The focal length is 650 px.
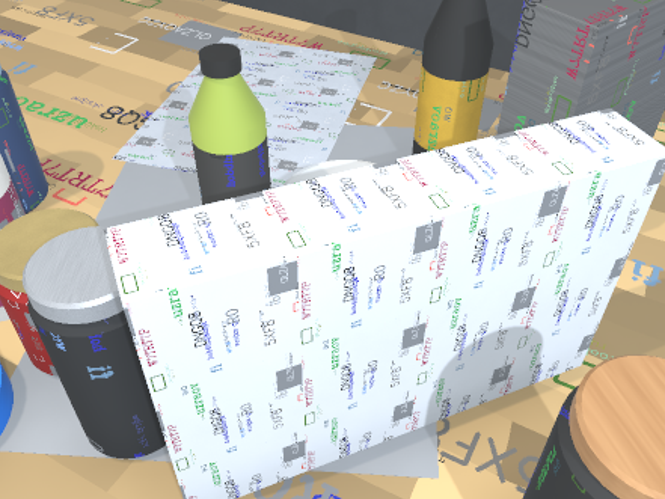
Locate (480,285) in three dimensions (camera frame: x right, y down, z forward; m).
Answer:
(0.082, 0.020, 0.358)

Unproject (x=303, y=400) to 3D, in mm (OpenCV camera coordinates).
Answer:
(-16, 84, 362)

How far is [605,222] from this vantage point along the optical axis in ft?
1.205

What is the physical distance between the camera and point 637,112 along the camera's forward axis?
0.515 metres

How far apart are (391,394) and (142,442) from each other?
0.517ft

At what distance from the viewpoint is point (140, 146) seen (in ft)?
2.247

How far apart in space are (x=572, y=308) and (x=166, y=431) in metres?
0.259

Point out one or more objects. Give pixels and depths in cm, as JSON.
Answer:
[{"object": "bottle", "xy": [457, 47], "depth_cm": 54.1}, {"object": "jar", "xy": [92, 342], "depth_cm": 33.9}]

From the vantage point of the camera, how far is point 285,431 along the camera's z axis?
0.375 m

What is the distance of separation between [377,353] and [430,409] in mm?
90

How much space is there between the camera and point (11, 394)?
45.3 centimetres

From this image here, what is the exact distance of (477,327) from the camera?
1.264ft

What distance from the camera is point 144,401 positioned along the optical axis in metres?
0.385

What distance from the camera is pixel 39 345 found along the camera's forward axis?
0.441 meters
